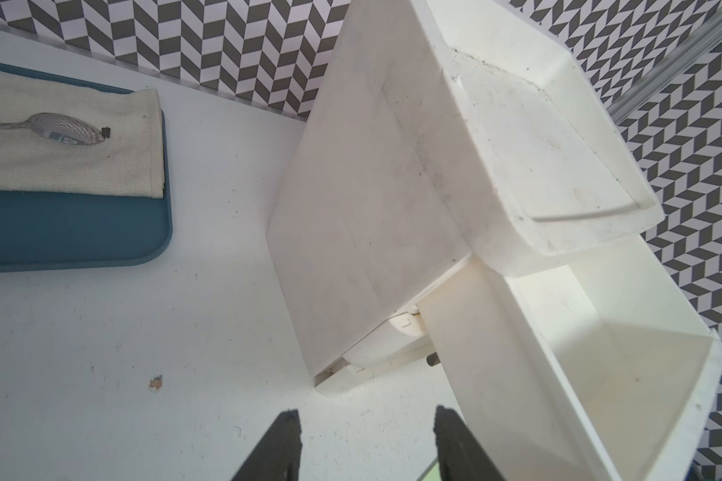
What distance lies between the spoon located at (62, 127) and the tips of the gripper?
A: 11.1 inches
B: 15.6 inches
B: 15.6 inches
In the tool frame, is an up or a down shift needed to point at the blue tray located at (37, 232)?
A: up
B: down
B: down
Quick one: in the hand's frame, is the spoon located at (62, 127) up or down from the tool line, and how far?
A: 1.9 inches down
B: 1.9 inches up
B: 1.9 inches up
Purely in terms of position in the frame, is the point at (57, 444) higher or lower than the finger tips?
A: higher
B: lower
B: lower
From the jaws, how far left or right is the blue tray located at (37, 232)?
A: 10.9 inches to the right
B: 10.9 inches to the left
B: 10.9 inches to the left
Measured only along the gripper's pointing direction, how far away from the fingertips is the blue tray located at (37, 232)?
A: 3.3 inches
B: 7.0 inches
B: 7.0 inches
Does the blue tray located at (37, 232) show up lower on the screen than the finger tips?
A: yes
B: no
B: no
